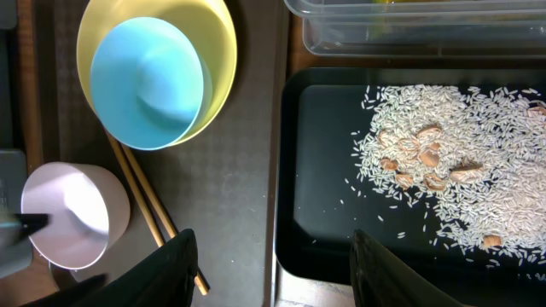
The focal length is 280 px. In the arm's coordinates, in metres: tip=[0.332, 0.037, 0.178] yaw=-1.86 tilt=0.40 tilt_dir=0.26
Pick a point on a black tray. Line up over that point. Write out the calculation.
Black tray: pixel (322, 113)
Spot straight below the gripper: (311, 171)
Error right in the picture: about 0.009 m
Error up in the picture: about 0.056 m
Picture right, in the arm's axes = (cos(yaw), sin(yaw)) = (cos(-1.86), sin(-1.86)) = (-0.285, -0.958)
Picture up, in the arm's axes = (-sin(yaw), cos(yaw)) = (0.958, -0.285)
Move = error right * picture right + error up * picture up = 0.009 * (-0.285, -0.958) + 0.056 * (0.958, -0.285) = (0.051, -0.025) m
New position = tip + move = (0.332, 0.037) + (0.051, -0.025) = (0.383, 0.012) m
Length of the move = sqrt(0.051^2 + (-0.025)^2) = 0.057 m
Already lined up (within 0.02 m)? 0.057 >= 0.02, so no
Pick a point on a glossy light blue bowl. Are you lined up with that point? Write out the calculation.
Glossy light blue bowl: pixel (147, 71)
Spot straight below the gripper: (311, 171)
Error right in the picture: about -0.179 m
Error up in the picture: about 0.102 m
Picture right, in the arm's axes = (cos(yaw), sin(yaw)) = (cos(-1.86), sin(-1.86)) = (-0.285, -0.958)
Picture up, in the arm's axes = (-sin(yaw), cos(yaw)) = (0.958, -0.285)
Move = error right * picture right + error up * picture up = -0.179 * (-0.285, -0.958) + 0.102 * (0.958, -0.285) = (0.149, 0.142) m
New position = tip + move = (0.332, 0.037) + (0.149, 0.142) = (0.481, 0.179) m
Length of the move = sqrt(0.149^2 + 0.142^2) = 0.206 m
Lined up (within 0.02 m)? 0.206 >= 0.02, so no
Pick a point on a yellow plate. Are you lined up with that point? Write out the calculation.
Yellow plate: pixel (200, 16)
Spot straight below the gripper: (311, 171)
Error right in the picture: about -0.116 m
Error up in the picture: about 0.154 m
Picture right, in the arm's axes = (cos(yaw), sin(yaw)) = (cos(-1.86), sin(-1.86)) = (-0.285, -0.958)
Picture up, in the arm's axes = (-sin(yaw), cos(yaw)) = (0.958, -0.285)
Move = error right * picture right + error up * picture up = -0.116 * (-0.285, -0.958) + 0.154 * (0.958, -0.285) = (0.181, 0.067) m
New position = tip + move = (0.332, 0.037) + (0.181, 0.067) = (0.513, 0.104) m
Length of the move = sqrt(0.181^2 + 0.067^2) = 0.193 m
Lined up (within 0.02 m)? 0.193 >= 0.02, so no
